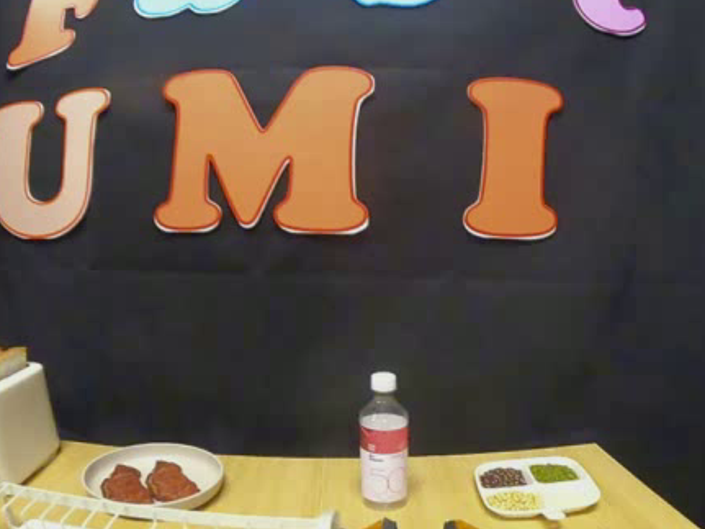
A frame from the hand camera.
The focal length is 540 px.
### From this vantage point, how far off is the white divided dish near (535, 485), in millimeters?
about 580 mm

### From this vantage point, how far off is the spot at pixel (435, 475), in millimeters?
about 674 mm

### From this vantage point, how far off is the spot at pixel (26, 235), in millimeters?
about 826 mm

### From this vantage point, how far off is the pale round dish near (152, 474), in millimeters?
about 617 mm

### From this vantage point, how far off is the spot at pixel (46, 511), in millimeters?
about 489 mm

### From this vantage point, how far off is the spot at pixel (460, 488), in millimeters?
about 631 mm

